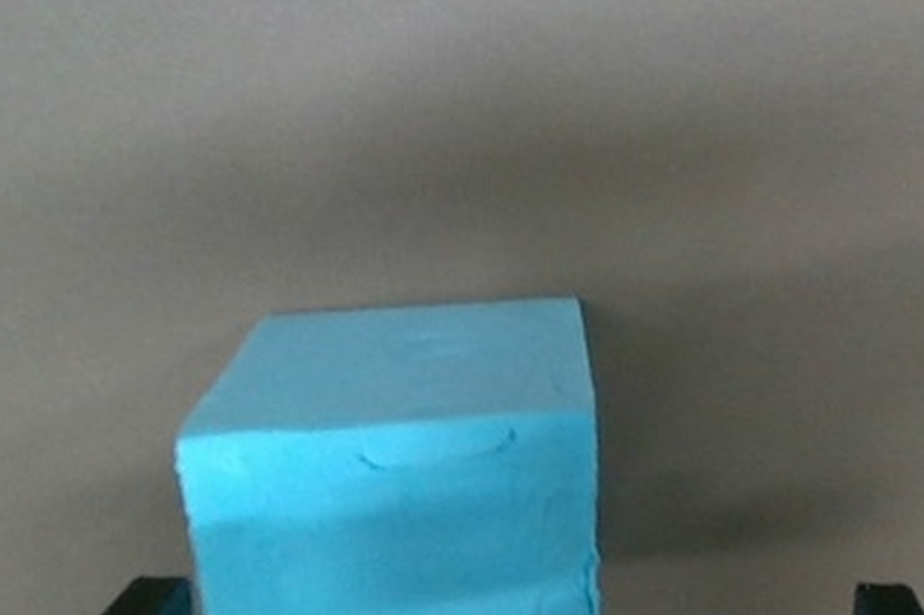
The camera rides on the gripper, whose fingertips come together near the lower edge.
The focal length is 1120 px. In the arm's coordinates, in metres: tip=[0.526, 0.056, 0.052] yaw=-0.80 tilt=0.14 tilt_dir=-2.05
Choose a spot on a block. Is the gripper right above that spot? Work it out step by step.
Block: at (402, 535)
Where the gripper would land: (528, 593)
Error right in the picture ≈ -0.018 m
Error up in the picture ≈ 0.010 m
Picture right, in the arm's axes = (cos(yaw), sin(yaw)) = (cos(-0.80), sin(-0.80)) = (0.697, -0.717)
Picture up, in the arm's axes = (-sin(yaw), cos(yaw)) = (0.717, 0.697)
Move = error right × picture right + error up × picture up = -0.018 × (0.697, -0.717) + 0.010 × (0.717, 0.697) = (-0.005, 0.020) m
New position = tip + move = (0.526, 0.056) + (-0.005, 0.020) = (0.521, 0.076) m
Length of the move = √((-0.005)² + 0.020²) = 0.021 m
Lined up (within 0.02 m)? 0.021 ≥ 0.02, so no
